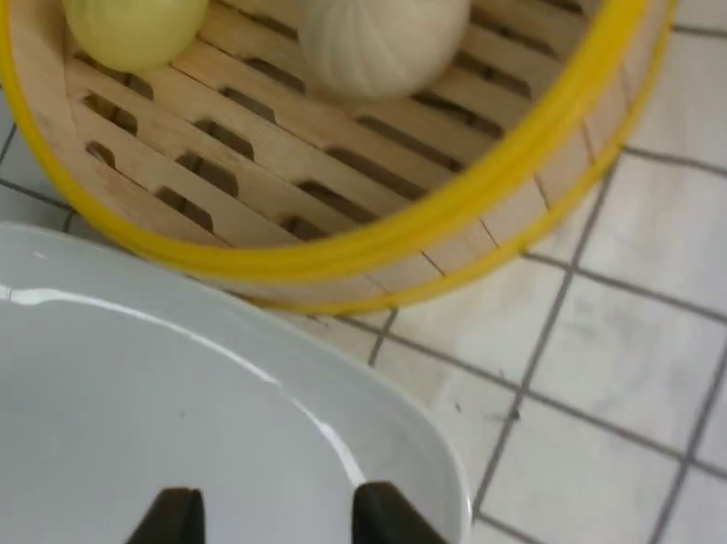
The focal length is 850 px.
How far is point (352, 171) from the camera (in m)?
0.282
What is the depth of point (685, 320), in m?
0.259
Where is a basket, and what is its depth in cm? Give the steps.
Pixel: (333, 209)
Opposite edges: (30, 144), (620, 144)
Span in pixels = 620 - 30 = 590 px
Real span ≈ 19.3 cm
Distance = focal length × real span / span in pixels = 850 × 19.3 / 590 = 27.8 cm
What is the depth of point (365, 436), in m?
0.281
